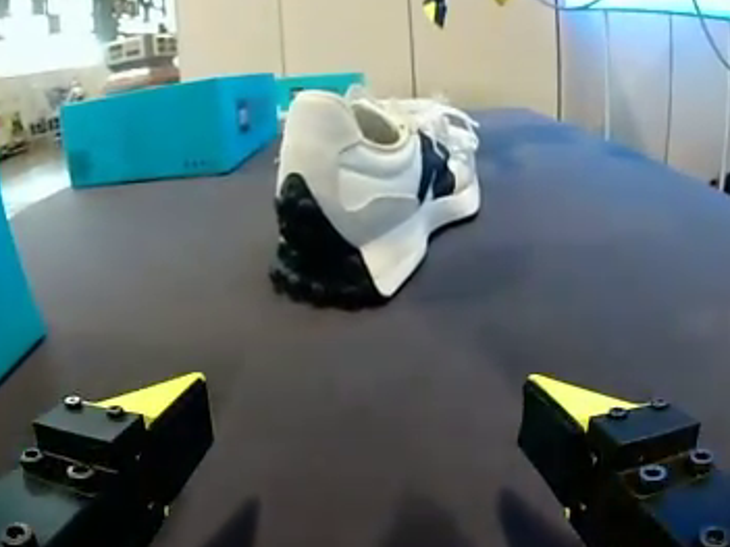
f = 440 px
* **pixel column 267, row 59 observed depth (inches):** 94.0
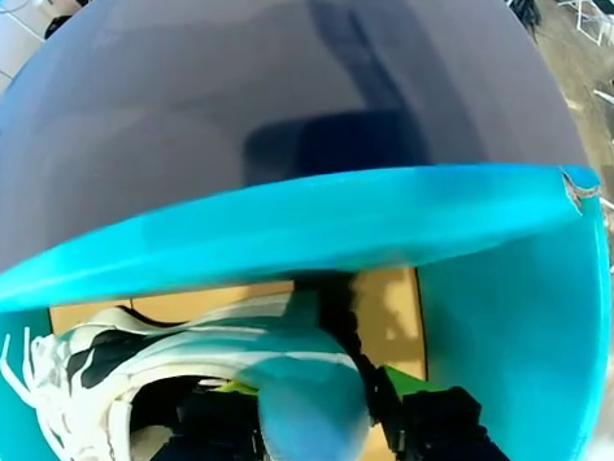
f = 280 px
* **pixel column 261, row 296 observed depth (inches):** 6.6
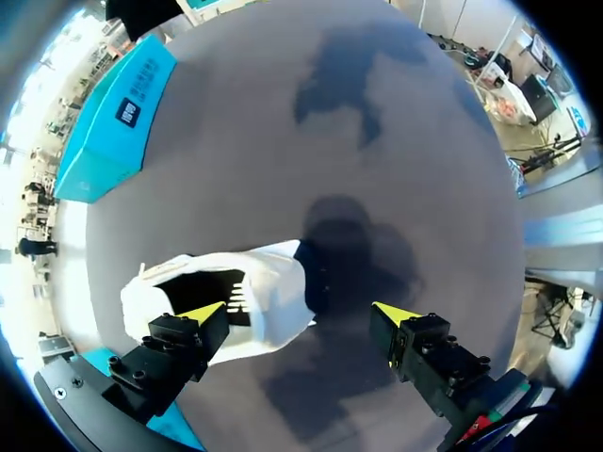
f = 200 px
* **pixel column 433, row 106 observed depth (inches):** 8.0
